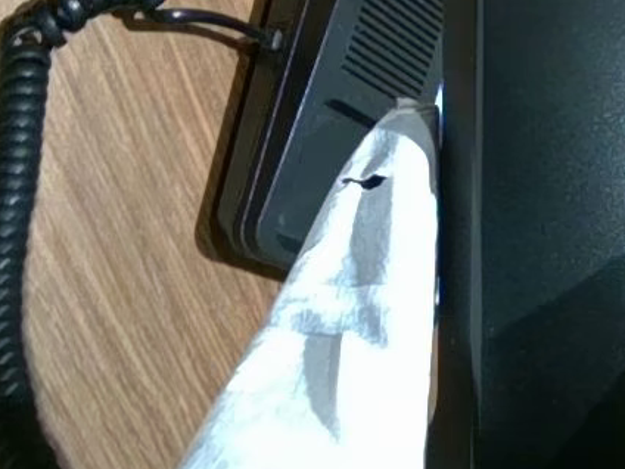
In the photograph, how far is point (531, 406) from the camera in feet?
0.307

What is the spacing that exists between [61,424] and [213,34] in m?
0.151

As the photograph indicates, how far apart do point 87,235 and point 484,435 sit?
0.282 meters

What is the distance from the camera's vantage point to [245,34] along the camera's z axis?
0.372m

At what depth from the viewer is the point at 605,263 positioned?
9.4 cm

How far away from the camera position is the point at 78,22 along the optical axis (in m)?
0.337

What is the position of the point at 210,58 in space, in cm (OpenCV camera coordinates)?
(-3.7, -6.8, 38.2)

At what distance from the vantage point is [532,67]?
96mm

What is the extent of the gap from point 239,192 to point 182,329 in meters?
0.060

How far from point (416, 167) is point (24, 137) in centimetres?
24.5

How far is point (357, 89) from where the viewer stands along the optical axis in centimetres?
37.2

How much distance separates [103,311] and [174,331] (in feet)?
0.104

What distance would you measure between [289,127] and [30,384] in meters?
0.121

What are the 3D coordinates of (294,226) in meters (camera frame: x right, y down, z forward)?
(-0.004, -0.003, 0.372)

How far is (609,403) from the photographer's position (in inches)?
3.67

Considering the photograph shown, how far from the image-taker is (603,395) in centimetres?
9.3

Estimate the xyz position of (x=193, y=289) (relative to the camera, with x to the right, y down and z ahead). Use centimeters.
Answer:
(-4.2, 2.1, 38.9)

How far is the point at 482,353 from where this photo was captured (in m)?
0.094
